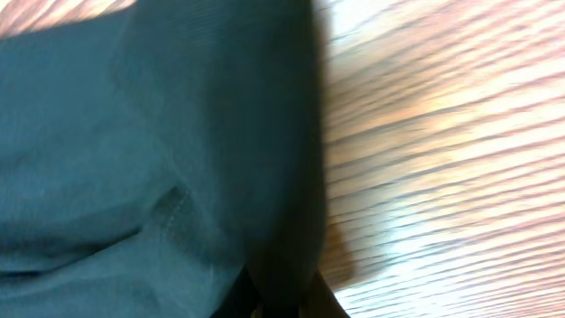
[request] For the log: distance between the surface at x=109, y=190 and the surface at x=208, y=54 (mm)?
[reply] 96 millimetres.
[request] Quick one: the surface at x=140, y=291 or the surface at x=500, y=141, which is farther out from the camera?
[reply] The surface at x=140, y=291.
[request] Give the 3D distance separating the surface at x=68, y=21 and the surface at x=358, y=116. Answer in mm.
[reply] 148 millimetres.
